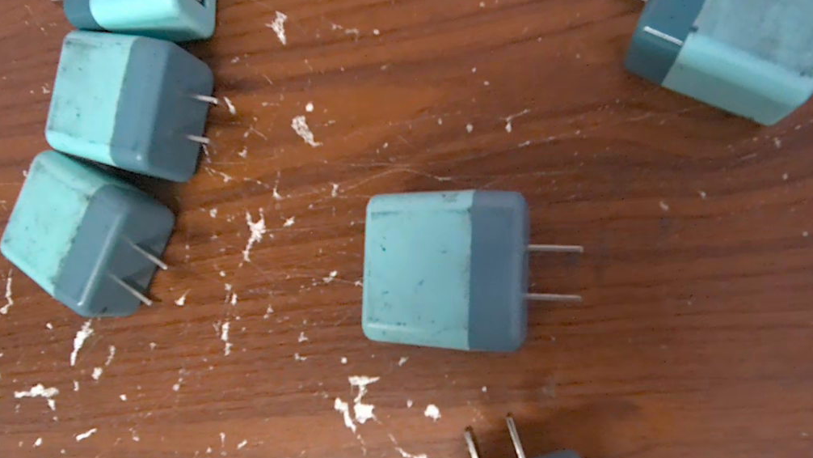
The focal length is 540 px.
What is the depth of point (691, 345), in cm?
16.0
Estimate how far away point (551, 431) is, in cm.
16.9
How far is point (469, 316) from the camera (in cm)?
15.1
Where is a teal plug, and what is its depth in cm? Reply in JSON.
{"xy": [85, 237], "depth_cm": 18.5}
